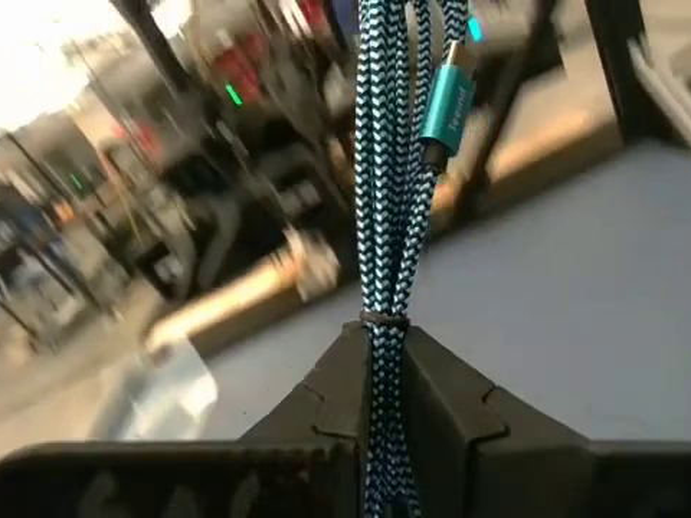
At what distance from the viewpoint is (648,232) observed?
1.321ft

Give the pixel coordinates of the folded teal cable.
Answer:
(390,171)

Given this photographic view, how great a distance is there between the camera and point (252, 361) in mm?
559

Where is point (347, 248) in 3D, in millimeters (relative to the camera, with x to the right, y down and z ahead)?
(2, -13, 577)

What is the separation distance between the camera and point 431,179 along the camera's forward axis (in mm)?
96

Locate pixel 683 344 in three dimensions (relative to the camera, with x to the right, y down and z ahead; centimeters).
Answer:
(22.3, 5.7, 30.6)

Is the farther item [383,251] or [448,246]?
[448,246]

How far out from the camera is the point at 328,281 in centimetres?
59.2

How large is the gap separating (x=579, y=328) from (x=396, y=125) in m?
0.323

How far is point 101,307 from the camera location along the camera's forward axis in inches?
141.83

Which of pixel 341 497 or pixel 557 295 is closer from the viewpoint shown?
pixel 341 497

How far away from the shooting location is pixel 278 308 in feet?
1.999

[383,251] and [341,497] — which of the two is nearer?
[341,497]

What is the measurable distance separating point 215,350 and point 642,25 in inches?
24.25

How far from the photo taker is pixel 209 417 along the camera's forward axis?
51.1 centimetres

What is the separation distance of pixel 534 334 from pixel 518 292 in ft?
0.188

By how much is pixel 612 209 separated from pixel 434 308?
197 millimetres

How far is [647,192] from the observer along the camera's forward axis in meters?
0.446
